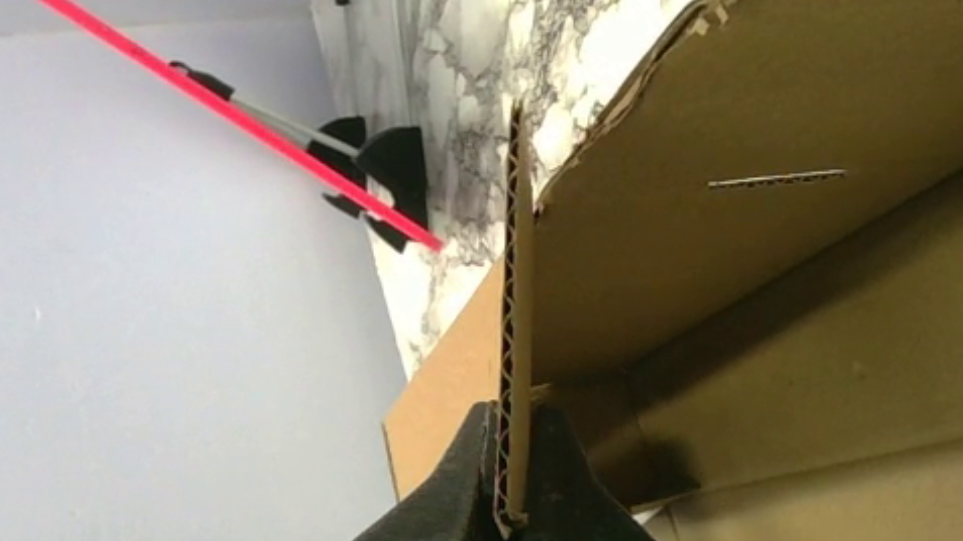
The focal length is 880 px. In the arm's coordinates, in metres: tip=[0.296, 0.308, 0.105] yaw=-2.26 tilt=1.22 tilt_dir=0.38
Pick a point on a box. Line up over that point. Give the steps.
Box: at (861, 271)
Where the gripper would land: (943, 335)
Error right in the picture ≈ -0.025 m
Error up in the picture ≈ 0.007 m
Picture right, in the arm's axes = (cos(yaw), sin(yaw)) = (cos(-2.26), sin(-2.26)) = (-0.636, -0.772)
Picture up, in the arm's axes = (-sin(yaw), cos(yaw)) = (0.772, -0.636)
Move = error right * picture right + error up * picture up = -0.025 * (-0.636, -0.772) + 0.007 * (0.772, -0.636) = (0.021, 0.015) m
New position = tip + move = (0.296, 0.308) + (0.021, 0.015) = (0.317, 0.323) m
Distance to move = sqrt(0.021^2 + 0.015^2) = 0.026 m
Lined up before moving (within 0.02 m)? 0.026 >= 0.02, so no
